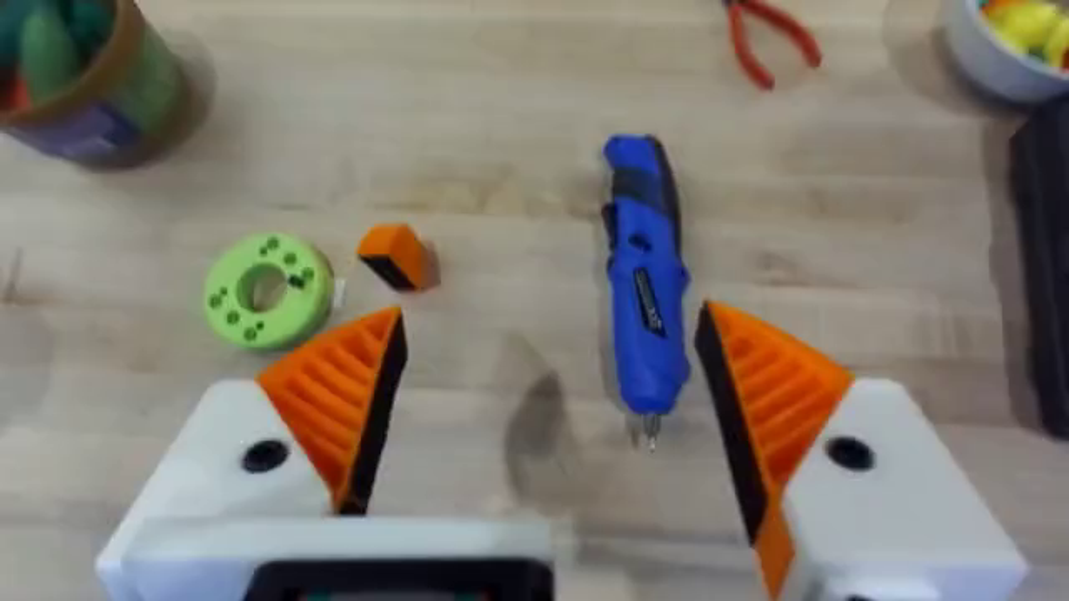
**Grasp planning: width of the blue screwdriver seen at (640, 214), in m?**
My estimate is 0.05 m.

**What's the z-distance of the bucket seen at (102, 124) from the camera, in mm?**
I'd say 439 mm.

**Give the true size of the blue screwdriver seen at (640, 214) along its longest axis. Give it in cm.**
It's about 20 cm long.

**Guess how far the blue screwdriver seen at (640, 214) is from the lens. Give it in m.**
About 0.42 m.

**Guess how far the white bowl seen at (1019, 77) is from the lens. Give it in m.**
Roughly 0.43 m.

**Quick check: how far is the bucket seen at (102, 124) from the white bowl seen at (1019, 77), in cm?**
About 65 cm, straight-line.

